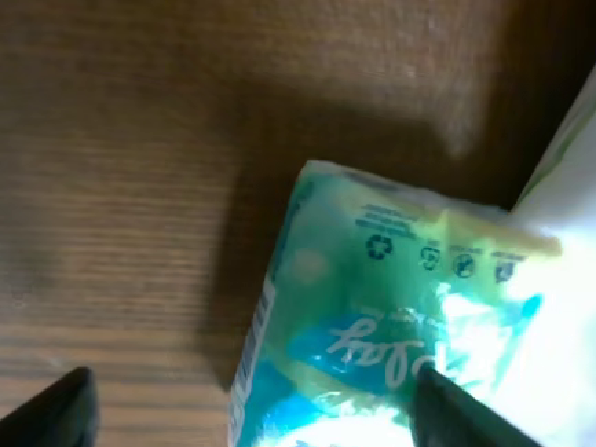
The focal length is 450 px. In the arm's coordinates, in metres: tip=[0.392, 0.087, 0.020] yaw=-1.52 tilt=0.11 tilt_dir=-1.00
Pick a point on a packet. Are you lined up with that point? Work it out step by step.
Packet: at (408, 277)
Spot straight below the gripper: (248, 394)
Offset right in the image ≈ 0.029 m
Offset up in the image ≈ 0.030 m
Image right, in the arm's axes = (cos(yaw), sin(yaw)) = (cos(-1.52), sin(-1.52)) = (0.051, -0.999)
Image up, in the arm's axes = (-sin(yaw), cos(yaw)) = (0.999, 0.051)
Move = offset right × image right + offset up × image up = 0.029 × (0.051, -0.999) + 0.030 × (0.999, 0.051) = (0.031, -0.027) m
New position = tip + move = (0.392, 0.087) + (0.031, -0.027) = (0.423, 0.060) m
Length of the move = √(0.031² + (-0.027)²) = 0.041 m
Lined up (within 0.02 m)? 0.041 ≥ 0.02, so no
